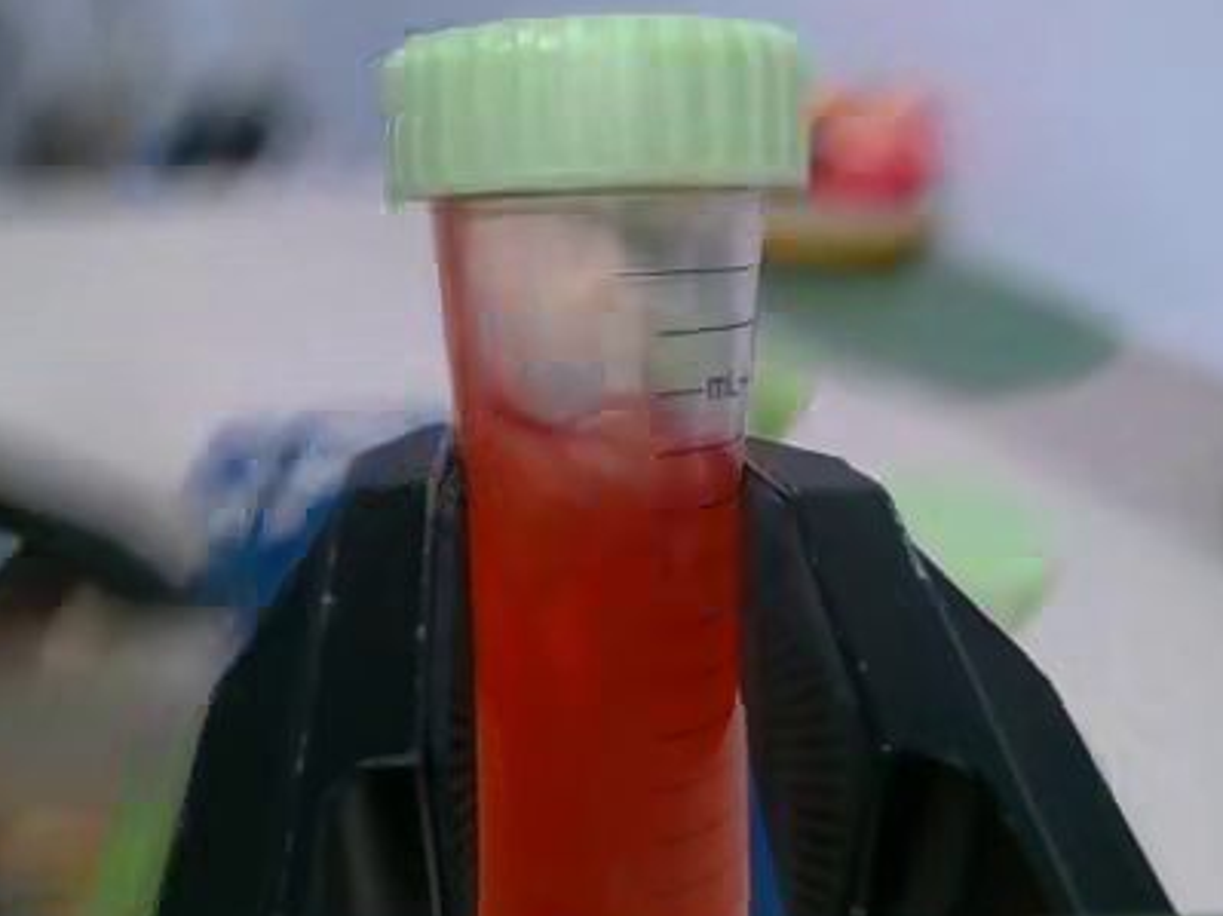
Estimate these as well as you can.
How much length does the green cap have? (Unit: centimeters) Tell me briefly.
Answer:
Somewhere around 3.0 cm.
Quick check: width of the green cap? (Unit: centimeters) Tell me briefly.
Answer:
1.1 cm
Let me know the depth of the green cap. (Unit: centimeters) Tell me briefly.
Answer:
Somewhere near 8.0 cm.
